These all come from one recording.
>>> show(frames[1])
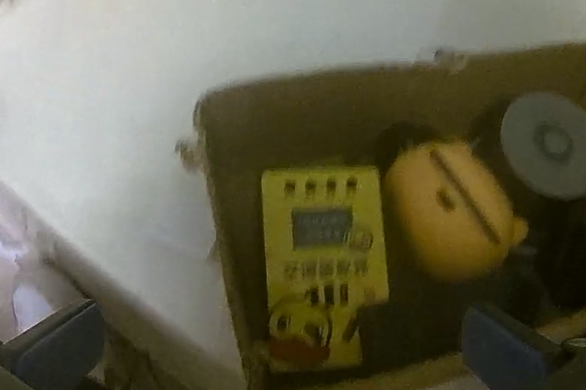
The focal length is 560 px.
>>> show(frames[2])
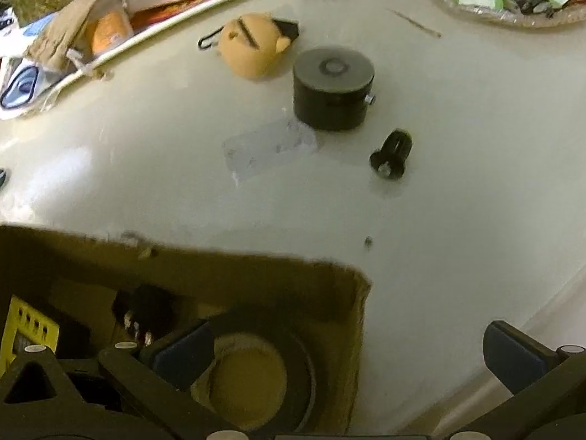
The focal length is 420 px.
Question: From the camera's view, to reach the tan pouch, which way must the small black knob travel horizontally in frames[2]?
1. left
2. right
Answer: 1.

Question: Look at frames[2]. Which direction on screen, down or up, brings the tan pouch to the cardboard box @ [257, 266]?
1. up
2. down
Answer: 2.

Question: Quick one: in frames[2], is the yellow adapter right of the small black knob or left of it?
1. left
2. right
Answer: 1.

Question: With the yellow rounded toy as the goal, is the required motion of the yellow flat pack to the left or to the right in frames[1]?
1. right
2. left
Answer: 1.

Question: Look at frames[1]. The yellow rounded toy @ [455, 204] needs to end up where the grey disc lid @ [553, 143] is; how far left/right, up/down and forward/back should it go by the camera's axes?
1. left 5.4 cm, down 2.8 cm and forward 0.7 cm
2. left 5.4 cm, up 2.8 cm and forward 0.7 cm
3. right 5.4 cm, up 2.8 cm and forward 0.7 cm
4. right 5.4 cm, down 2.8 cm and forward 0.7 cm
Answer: 3.

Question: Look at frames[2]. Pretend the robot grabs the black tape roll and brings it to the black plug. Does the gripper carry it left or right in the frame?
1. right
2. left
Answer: 2.

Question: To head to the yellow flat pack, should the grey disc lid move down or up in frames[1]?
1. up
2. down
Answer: 2.

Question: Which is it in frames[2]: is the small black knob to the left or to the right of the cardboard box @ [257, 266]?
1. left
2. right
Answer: 2.

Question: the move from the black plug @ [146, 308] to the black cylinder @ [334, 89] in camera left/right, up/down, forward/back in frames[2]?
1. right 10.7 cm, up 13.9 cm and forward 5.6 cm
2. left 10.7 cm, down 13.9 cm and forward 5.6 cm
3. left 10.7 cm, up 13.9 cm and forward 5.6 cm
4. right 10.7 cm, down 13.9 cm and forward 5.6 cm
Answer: 1.

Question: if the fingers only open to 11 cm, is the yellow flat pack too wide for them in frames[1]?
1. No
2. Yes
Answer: 1.

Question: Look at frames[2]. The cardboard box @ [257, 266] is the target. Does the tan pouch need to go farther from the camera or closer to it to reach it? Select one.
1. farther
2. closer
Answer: 2.

